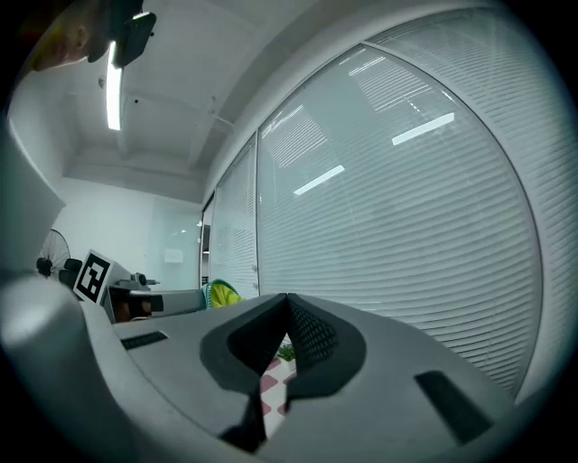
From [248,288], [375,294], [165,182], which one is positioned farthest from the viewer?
[165,182]

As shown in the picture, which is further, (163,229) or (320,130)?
(163,229)

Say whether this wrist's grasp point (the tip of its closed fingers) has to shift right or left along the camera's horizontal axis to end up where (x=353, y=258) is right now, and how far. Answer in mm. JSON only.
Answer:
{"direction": "right", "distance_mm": 206}

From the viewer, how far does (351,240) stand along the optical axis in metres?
0.414

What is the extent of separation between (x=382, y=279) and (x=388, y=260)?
5.7 cm

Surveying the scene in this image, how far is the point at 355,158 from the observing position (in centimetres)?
42.7

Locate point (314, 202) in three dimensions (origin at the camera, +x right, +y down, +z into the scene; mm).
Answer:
(99, -108, 539)

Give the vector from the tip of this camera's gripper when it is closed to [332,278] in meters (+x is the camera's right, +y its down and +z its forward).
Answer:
(0.153, 0.116, 0.337)

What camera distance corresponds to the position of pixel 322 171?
0.526m

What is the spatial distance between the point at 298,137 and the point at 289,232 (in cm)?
51.6

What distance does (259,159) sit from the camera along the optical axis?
3.044ft

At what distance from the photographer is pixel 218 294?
15.7cm

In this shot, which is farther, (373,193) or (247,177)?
(247,177)

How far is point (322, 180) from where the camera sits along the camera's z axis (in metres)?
0.523

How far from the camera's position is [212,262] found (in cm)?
136.4

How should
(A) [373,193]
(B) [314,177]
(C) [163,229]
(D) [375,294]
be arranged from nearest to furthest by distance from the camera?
(D) [375,294] → (A) [373,193] → (B) [314,177] → (C) [163,229]

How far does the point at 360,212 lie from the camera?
40.3cm

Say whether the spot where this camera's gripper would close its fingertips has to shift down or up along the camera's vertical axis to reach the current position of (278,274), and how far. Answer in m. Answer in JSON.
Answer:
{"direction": "down", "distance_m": 0.165}

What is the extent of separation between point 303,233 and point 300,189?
205mm

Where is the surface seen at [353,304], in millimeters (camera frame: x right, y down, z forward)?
(200, 238, 376)

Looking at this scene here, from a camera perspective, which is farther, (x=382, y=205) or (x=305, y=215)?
(x=305, y=215)

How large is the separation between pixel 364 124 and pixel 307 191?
0.353 meters

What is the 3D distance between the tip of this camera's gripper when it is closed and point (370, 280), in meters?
0.360

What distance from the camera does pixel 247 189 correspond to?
0.991m

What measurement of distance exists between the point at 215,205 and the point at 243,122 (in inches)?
43.93

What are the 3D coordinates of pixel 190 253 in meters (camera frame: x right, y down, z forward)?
(-1.673, 0.415, 1.968)

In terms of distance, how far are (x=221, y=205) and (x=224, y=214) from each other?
19.8cm
